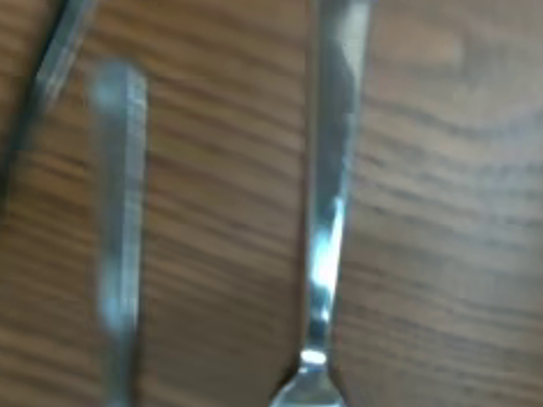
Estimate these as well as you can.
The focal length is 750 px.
The camera sees the point at (165, 320) at a depth of 0.219 metres.
The distance between the lens and the point at (197, 292) is 0.218 metres.
The real-world distance between the point at (100, 380) and the point at (227, 86) is approximately 0.092 metres.
In this image, the depth of the point at (227, 86) is roughly 0.215 metres.
From where the picture was taken, the point at (509, 324) is about 0.215 metres away.
Looking through the camera, the point at (100, 380) is about 0.220 metres away.
The point at (504, 269) appears at a camera distance of 0.215 metres.
The point at (278, 220) sits 0.216 metres from the camera.
